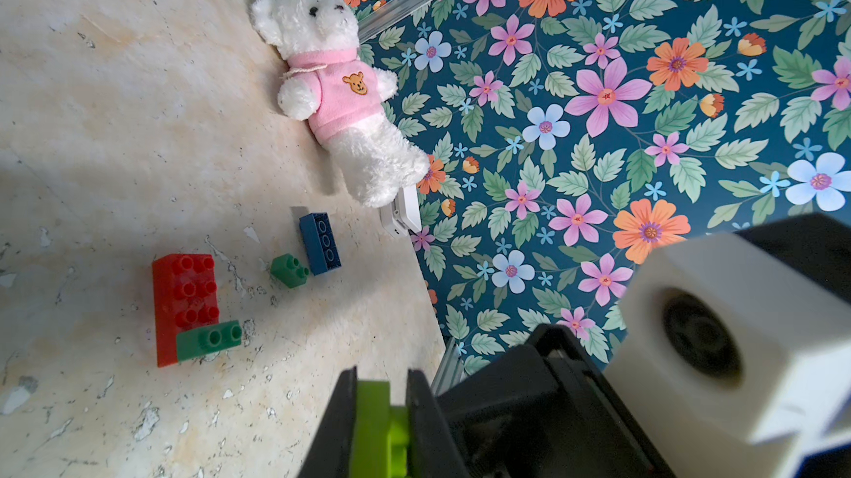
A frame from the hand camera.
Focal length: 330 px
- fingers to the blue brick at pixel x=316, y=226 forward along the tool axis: 10.1 in
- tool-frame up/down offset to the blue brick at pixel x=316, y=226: down 4.1 in
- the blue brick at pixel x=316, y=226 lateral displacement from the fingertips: left 3.1 in
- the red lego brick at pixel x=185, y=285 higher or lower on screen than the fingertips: higher
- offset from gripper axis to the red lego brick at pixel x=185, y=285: left 5.1 in / down 2.1 in
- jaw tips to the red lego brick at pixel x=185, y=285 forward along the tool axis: 4.1 in
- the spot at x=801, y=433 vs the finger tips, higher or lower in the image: lower
